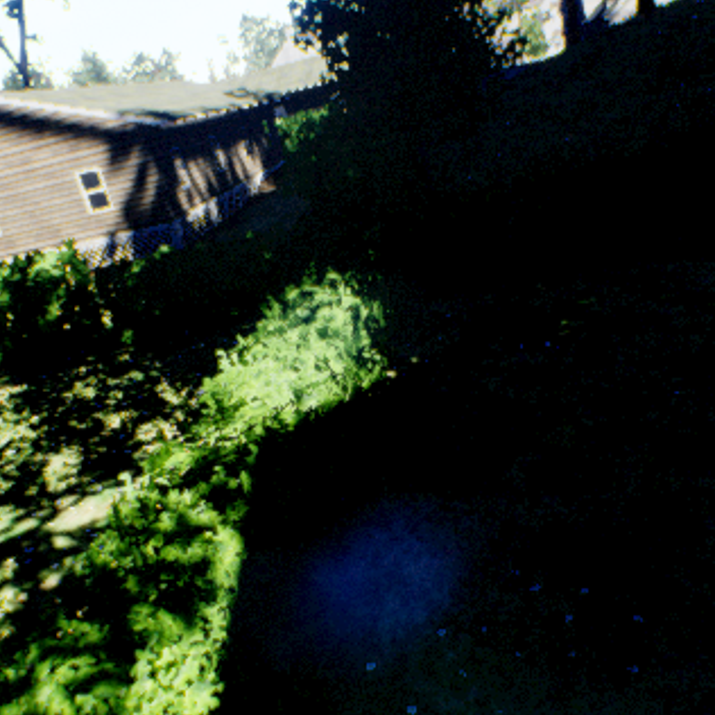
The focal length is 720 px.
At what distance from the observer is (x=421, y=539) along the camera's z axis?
6807mm

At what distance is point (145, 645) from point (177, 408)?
27.7 ft

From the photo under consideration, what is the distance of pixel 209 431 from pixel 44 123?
2558 centimetres

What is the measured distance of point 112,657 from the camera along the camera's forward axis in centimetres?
358

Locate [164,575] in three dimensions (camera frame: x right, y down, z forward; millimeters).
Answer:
(-1142, 1295, 4094)

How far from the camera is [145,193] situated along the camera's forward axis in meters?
28.2

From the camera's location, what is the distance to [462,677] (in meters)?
5.09

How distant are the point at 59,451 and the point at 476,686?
8.36 m

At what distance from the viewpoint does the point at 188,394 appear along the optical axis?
40.7 ft

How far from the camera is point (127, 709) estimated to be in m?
2.99

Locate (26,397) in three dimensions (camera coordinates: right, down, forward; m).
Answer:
(-6.68, 0.87, 14.39)

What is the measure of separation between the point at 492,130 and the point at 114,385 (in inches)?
745

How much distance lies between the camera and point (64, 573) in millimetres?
7695

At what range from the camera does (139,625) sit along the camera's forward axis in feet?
12.7

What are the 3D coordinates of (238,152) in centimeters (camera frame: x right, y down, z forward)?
(-611, -1009, 3814)

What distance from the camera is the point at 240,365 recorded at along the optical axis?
7.53 meters
